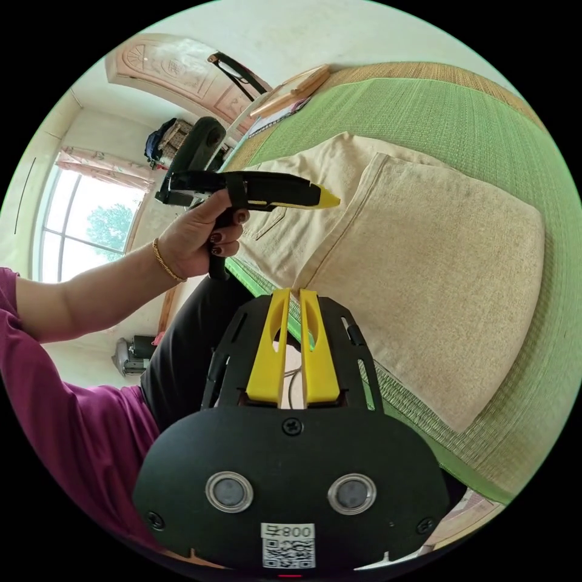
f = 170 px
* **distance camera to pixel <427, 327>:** 6 inches.
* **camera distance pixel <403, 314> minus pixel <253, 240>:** -8 inches.
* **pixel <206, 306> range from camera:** 15 inches.
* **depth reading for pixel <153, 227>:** 93 inches.
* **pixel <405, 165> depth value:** 7 inches.
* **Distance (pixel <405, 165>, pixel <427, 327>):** 9 inches.
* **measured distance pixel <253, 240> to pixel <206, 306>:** 8 inches.
